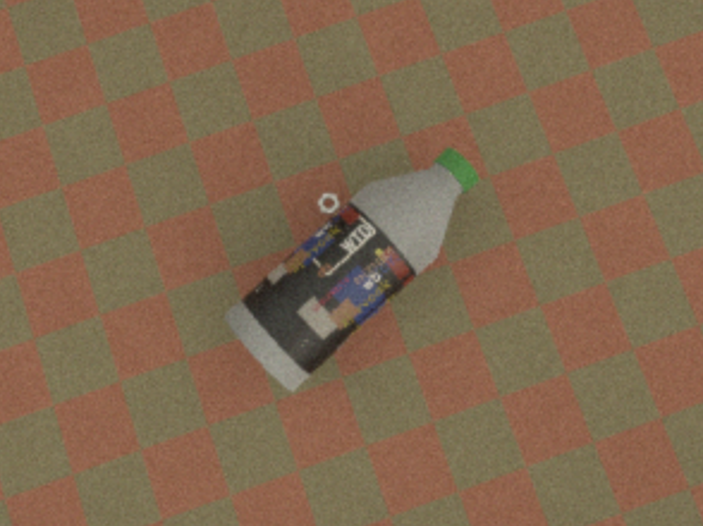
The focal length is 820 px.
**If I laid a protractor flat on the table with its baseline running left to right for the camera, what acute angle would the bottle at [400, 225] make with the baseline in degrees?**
approximately 43°

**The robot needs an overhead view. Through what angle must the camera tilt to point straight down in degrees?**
approximately 6°

